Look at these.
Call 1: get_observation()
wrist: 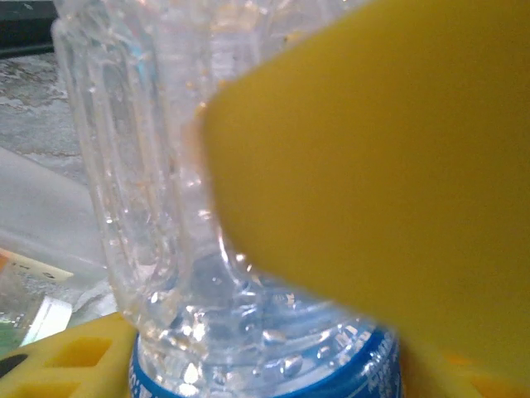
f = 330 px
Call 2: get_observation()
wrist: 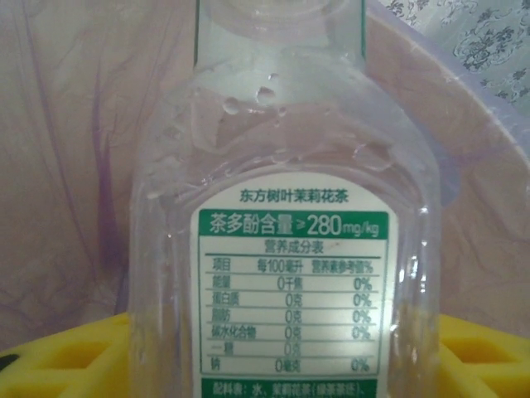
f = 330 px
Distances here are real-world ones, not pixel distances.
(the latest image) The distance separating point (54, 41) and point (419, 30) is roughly 11.5 inches.
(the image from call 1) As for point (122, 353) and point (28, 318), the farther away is point (28, 318).
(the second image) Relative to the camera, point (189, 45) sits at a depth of 7.3 inches.
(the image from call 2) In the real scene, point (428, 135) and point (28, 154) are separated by 8.6 inches, point to point.
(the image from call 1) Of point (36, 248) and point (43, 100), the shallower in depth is point (36, 248).
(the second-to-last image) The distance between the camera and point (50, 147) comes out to 10.2 inches.
